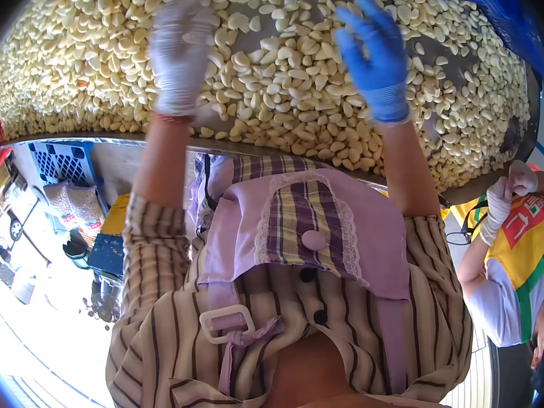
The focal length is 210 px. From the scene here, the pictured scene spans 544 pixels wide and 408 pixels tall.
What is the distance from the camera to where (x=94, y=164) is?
1479 mm

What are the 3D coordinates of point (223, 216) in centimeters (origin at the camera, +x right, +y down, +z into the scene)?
(-5.0, 1.3, 21.1)

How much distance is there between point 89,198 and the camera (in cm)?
162.6

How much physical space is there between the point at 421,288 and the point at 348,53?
0.254 meters

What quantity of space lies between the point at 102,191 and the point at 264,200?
2611 mm

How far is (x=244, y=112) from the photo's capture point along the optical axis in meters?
0.348

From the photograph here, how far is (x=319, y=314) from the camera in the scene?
5.59 inches

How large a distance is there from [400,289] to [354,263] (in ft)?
0.181

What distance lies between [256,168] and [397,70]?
24.1cm

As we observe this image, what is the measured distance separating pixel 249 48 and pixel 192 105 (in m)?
0.168

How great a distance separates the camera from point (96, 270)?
1477mm

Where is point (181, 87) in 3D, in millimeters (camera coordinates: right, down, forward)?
(-95, -123, 181)

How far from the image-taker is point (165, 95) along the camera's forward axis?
188mm

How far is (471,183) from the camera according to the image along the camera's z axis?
409 millimetres

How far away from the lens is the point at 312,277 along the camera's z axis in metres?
0.165

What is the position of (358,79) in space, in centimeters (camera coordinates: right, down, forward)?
(9.8, -14.3, 19.3)

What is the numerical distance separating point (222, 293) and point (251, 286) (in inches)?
1.11

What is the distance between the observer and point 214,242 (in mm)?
183
